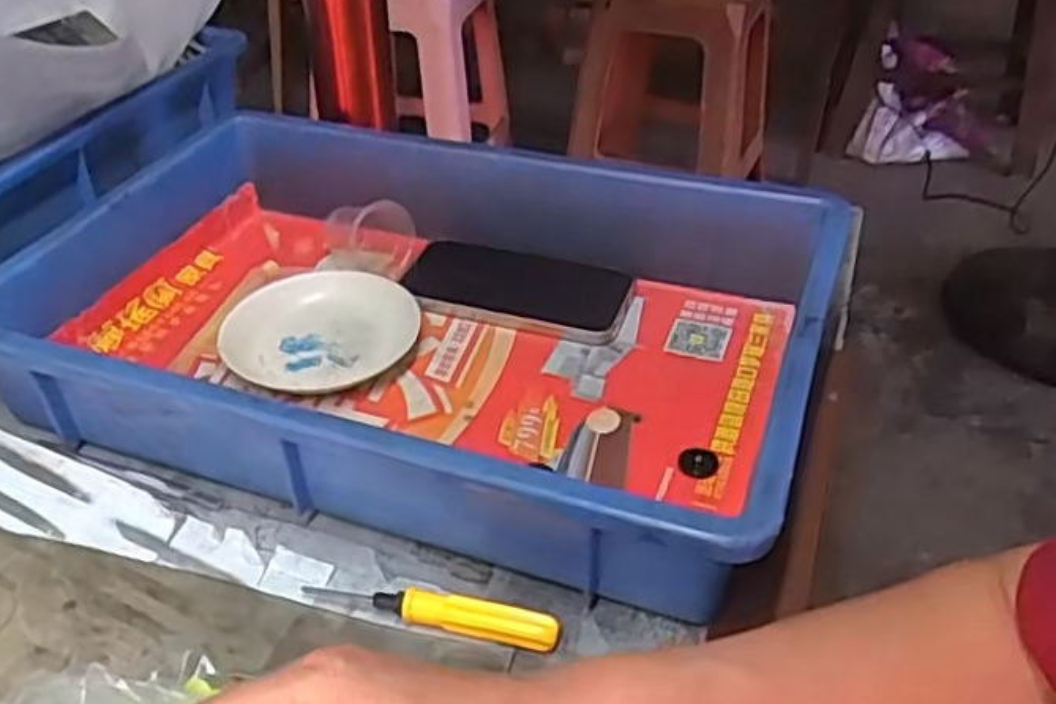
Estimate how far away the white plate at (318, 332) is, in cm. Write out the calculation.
Edges: (218, 332), (419, 332)
Physical size across the view ~ 12.7 cm
Size in the image = 419 - 218 = 201 px
Focal length ~ 940 px
Depth = focal length * physical size / size in the image = 940 * 12.7 / 201 = 59.4 cm
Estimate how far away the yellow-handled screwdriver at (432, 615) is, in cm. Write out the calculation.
Edges: (305, 585), (560, 641)
Physical size across the view ~ 11.7 cm
Size in the image = sqrt((560 - 305)**2 + (641 - 585)**2) = 261 px
Depth = focal length * physical size / size in the image = 940 * 11.7 / 261 = 42.1 cm
